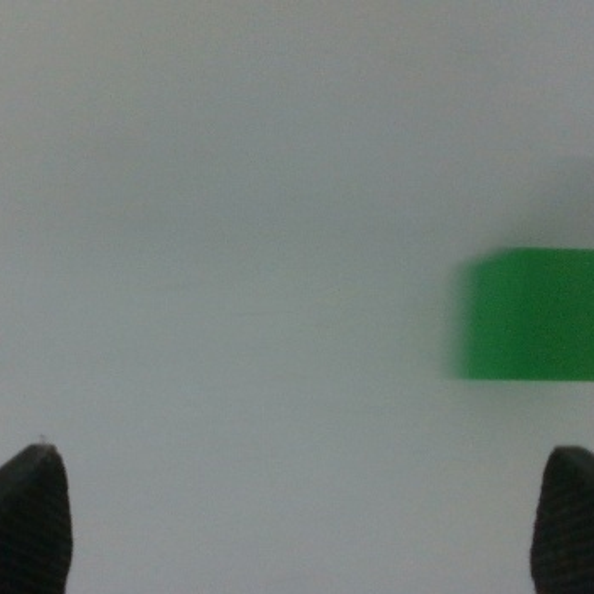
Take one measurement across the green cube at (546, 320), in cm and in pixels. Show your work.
True size ≈ 5.0 cm
Opposite edges: (545, 382), (549, 248)
Size in pixels = √((549 − 545)² + (382 − 248)²) = 134 px
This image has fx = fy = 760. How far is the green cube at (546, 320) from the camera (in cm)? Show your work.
Depth = focal length × true size ÷ size in pixels = 760 × 5.0 ÷ 134 = 28.4 cm
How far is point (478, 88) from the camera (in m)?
0.340
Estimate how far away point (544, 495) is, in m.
0.115
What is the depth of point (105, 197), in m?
0.324
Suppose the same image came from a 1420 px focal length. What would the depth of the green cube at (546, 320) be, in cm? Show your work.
Depth = focal length × true size ÷ size in pixels = 1420 × 5.0 ÷ 134 = 53.0 cm
